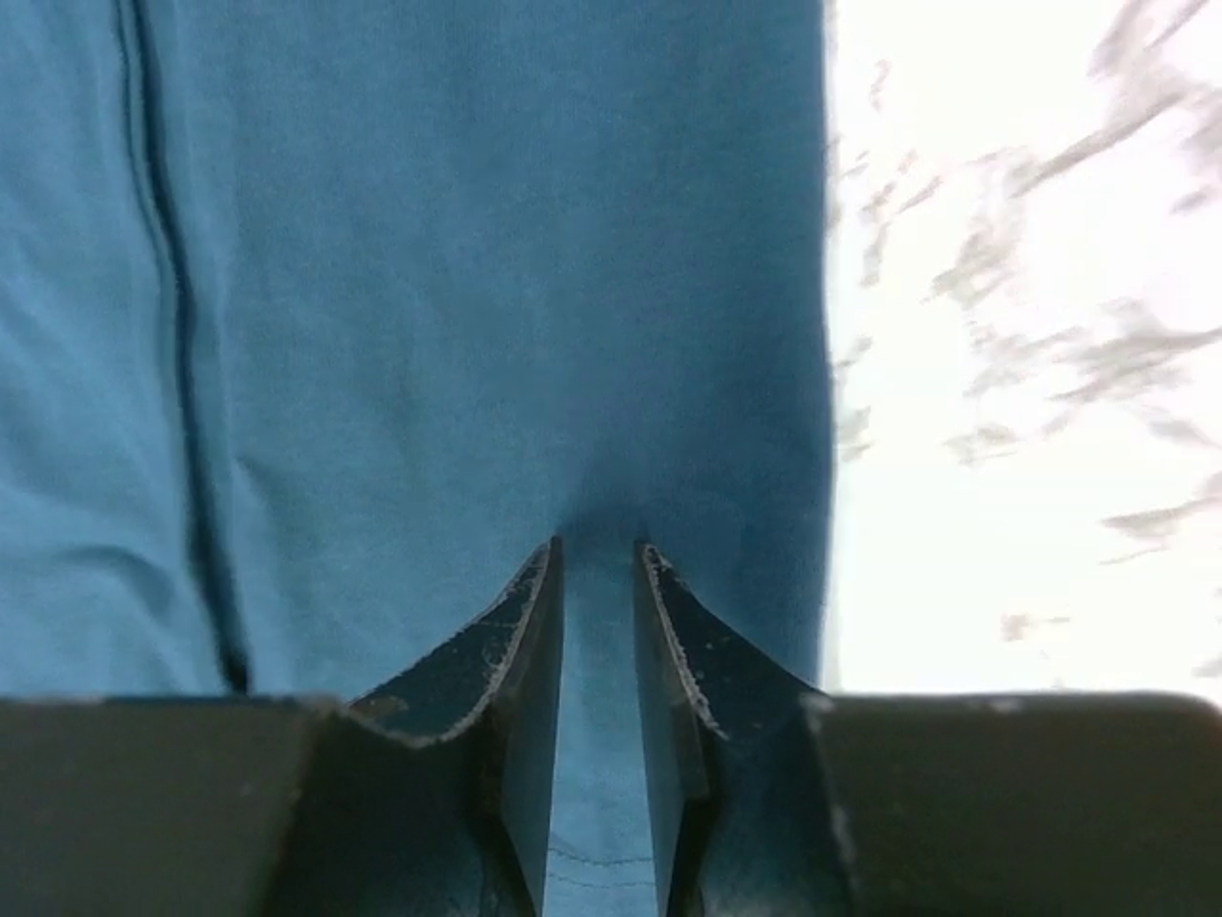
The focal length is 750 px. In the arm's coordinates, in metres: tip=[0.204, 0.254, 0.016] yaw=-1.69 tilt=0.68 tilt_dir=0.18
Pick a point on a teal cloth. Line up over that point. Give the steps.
Teal cloth: pixel (388, 295)
Going straight down, the gripper lands at: (602, 557)
Gap right in the picture ~ -0.042 m
Gap up in the picture ~ 0.052 m
Picture right, in the arm's axes = (cos(yaw), sin(yaw)) = (cos(-1.69), sin(-1.69)) = (-0.119, -0.993)
Picture up, in the arm's axes = (-sin(yaw), cos(yaw)) = (0.993, -0.119)
Move = gap right * picture right + gap up * picture up = -0.042 * (-0.119, -0.993) + 0.052 * (0.993, -0.119) = (0.057, 0.036) m
Target = tip + move = (0.204, 0.254) + (0.057, 0.036) = (0.261, 0.290) m
Length of the move = sqrt(0.057**2 + 0.036**2) = 0.067 m
Lined up before moving (within 0.02 m)? 0.067 >= 0.02, so no
